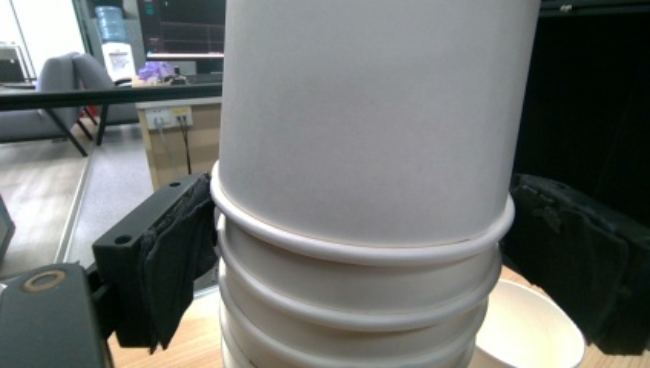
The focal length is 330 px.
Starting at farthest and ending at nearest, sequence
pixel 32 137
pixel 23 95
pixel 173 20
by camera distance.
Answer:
1. pixel 32 137
2. pixel 173 20
3. pixel 23 95

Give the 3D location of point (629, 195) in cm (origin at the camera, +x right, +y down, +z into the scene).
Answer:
(75.2, 2.8, 81.5)

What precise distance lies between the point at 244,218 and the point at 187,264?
29 mm

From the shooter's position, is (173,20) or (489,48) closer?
(489,48)

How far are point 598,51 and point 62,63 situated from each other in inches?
126.85

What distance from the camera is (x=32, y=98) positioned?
0.818 m

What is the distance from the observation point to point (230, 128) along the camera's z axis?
6.5 centimetres

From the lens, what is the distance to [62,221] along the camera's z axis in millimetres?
1794

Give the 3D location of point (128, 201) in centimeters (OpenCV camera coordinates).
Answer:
(-121.1, 10.7, 203.7)

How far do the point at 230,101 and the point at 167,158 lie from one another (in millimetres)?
1488

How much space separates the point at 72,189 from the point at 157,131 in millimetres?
1298

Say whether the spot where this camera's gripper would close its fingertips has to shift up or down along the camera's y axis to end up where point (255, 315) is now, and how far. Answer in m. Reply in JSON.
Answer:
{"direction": "down", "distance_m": 0.020}

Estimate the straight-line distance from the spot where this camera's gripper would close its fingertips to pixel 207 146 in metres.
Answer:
1.464

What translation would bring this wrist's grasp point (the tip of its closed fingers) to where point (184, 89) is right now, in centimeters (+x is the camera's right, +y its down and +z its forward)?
(-43.1, -29.2, 88.5)

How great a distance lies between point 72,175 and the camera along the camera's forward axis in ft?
7.739

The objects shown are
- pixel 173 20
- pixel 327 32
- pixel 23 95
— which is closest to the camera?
pixel 327 32

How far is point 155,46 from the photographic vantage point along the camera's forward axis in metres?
1.474

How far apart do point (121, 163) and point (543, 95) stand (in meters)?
2.780

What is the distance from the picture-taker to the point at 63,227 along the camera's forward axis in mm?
1743

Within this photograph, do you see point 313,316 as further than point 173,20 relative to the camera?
No

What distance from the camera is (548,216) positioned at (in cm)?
8.0

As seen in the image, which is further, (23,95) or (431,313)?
(23,95)

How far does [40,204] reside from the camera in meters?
1.961

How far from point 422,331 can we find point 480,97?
0.046 m

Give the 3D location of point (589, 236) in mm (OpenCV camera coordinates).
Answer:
(57, 11, 71)

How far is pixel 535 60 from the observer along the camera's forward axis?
1005mm

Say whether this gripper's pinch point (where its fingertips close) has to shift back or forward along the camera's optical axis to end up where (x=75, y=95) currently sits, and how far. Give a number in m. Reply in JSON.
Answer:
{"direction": "forward", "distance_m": 0.737}
